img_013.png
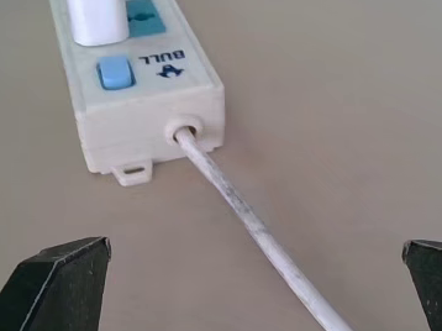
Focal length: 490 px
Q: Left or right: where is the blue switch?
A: left
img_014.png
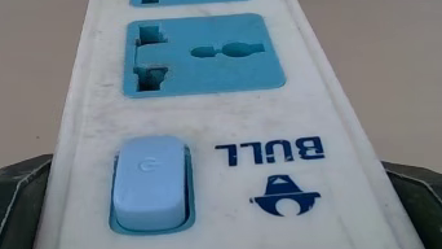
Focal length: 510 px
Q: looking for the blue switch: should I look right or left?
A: left
